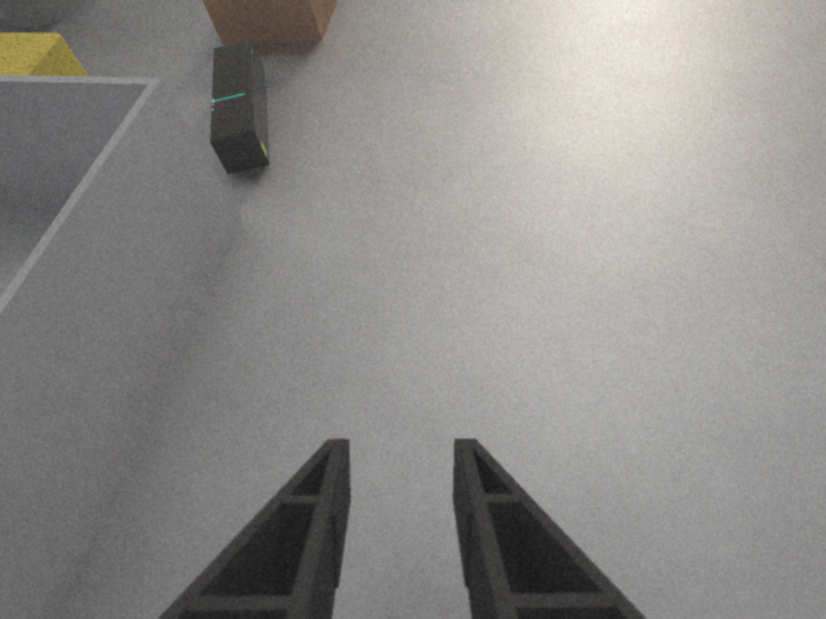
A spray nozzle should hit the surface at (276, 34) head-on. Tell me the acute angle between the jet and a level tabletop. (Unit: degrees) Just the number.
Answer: 0
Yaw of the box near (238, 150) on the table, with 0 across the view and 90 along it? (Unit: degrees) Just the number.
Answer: 81
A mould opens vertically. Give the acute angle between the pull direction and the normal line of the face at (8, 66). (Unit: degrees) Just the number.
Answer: 0
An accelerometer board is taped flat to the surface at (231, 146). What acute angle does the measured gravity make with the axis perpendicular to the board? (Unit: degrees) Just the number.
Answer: 90
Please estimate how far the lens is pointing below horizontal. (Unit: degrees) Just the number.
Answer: 56
